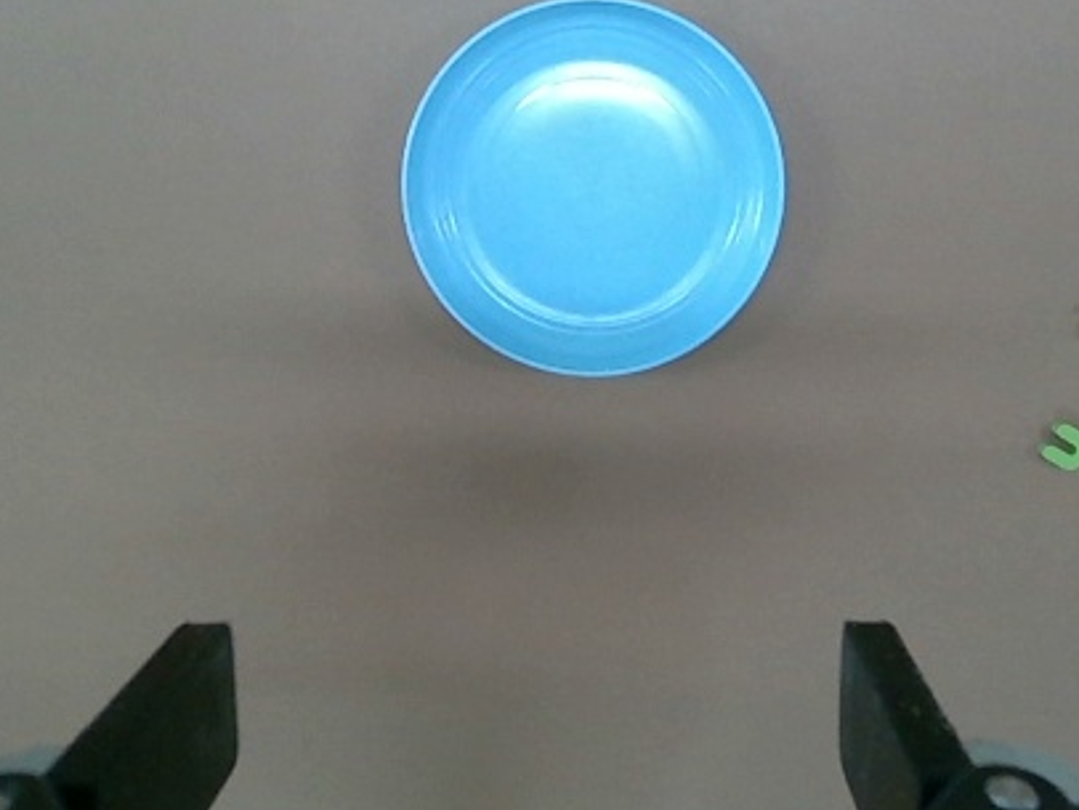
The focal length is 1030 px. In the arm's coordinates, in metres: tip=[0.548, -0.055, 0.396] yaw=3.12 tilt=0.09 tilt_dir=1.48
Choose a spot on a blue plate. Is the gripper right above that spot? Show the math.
Blue plate: pixel (596, 189)
Where the gripper would land: (592, 240)
Error right in the picture ≈ 0.002 m
Error up in the picture ≈ 0.027 m
Picture right, in the arm's axes = (cos(yaw), sin(yaw)) = (cos(3.12), sin(3.12)) = (-1.000, 0.022)
Picture up, in the arm's axes = (-sin(yaw), cos(yaw)) = (-0.022, -1.000)
Move = error right · picture right + error up · picture up = 0.002 · (-1.000, 0.022) + 0.027 · (-0.022, -1.000) = (-0.003, -0.027) m
Target = tip + move = (0.548, -0.055) + (-0.003, -0.027) = (0.545, -0.082) m
Distance to move = √((-0.003)² + (-0.027)²) = 0.027 m
Lined up (within 0.02 m)? 0.027 ≥ 0.02, so no
